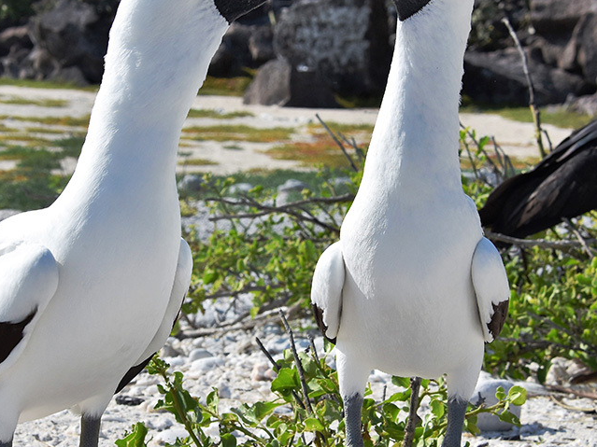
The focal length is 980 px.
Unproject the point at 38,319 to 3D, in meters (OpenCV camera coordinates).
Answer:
(-0.52, 0.19, 1.96)

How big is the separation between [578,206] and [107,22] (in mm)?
24042

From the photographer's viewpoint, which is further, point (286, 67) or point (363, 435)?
point (286, 67)

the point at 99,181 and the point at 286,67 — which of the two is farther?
the point at 286,67

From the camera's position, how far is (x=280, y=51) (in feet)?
73.2

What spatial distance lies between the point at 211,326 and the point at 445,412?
248cm

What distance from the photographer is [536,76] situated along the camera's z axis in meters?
21.7

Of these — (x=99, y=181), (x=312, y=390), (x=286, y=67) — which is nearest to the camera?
(x=99, y=181)

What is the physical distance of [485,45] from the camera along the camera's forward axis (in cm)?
2499

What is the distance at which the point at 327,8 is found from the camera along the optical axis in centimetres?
2165

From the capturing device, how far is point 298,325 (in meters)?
5.01

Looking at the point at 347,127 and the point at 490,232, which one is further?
the point at 347,127

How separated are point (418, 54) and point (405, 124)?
0.17m

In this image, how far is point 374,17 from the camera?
854 inches

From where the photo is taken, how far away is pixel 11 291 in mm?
1907

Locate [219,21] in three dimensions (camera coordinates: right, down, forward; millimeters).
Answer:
(-165, -419, 2030)

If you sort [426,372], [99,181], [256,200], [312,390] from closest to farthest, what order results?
[99,181], [426,372], [312,390], [256,200]

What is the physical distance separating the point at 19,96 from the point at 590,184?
63.8 feet

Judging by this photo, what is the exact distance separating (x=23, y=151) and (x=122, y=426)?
1061 centimetres

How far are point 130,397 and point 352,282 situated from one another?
2.18 metres

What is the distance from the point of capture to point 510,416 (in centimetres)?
276

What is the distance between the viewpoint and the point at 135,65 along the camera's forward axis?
2024 mm

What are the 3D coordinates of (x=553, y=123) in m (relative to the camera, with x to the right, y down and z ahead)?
(4.80, -1.89, 18.69)
